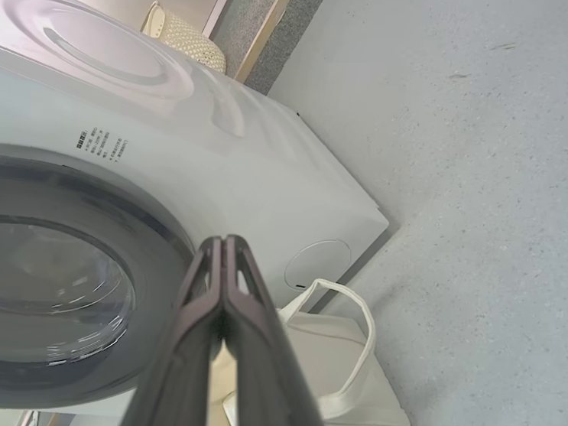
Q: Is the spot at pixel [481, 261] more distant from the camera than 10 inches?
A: Yes.
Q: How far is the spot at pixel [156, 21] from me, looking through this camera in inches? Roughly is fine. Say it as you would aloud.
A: Thirty-seven inches.
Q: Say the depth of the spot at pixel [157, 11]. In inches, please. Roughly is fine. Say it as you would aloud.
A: Thirty-seven inches.
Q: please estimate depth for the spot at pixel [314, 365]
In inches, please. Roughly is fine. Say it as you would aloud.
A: Eighteen inches.
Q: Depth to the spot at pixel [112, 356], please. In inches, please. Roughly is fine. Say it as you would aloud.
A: Twenty-two inches.
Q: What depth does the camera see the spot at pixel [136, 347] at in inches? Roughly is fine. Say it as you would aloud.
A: Twenty-two inches.
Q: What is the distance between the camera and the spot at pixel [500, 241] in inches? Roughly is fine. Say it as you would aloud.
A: Twenty inches.
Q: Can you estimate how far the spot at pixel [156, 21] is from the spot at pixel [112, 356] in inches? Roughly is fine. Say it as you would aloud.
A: Thirty-two inches.
